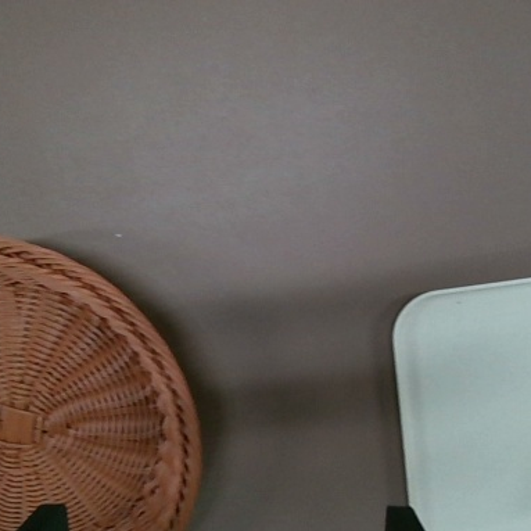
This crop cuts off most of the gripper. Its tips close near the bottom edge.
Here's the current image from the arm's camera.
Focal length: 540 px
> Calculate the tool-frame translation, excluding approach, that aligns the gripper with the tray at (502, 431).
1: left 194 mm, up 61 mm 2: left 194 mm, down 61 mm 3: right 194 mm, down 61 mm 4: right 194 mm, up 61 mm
3
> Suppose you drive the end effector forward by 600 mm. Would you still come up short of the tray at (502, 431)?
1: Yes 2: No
2
